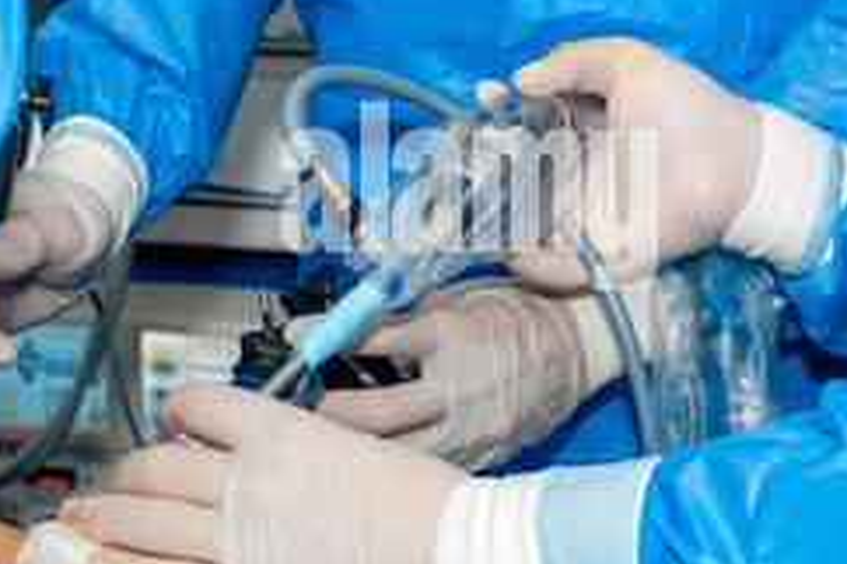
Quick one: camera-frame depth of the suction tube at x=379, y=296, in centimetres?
154.1
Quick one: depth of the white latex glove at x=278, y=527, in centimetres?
144.8
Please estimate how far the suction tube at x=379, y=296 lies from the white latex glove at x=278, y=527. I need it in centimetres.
14.5
